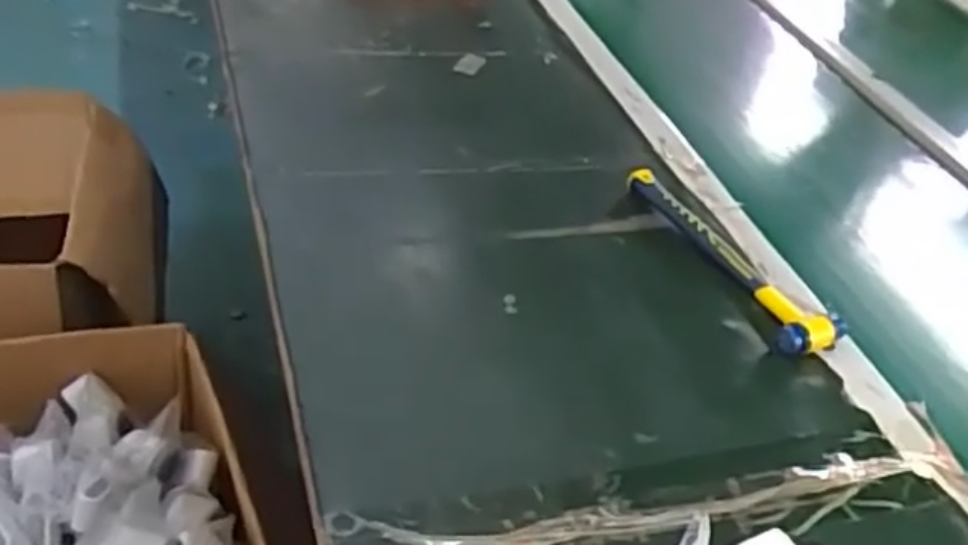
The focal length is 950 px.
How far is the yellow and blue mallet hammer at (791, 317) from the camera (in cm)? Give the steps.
Edges: (627, 186), (832, 349)
Actual size parallel to the image plane ~ 22.4 cm
Apparent size = sqrt((832 - 627)**2 + (349 - 186)**2) = 262 px
Distance from the camera = focal length * actual size / apparent size = 950 * 22.4 / 262 = 81.2 cm
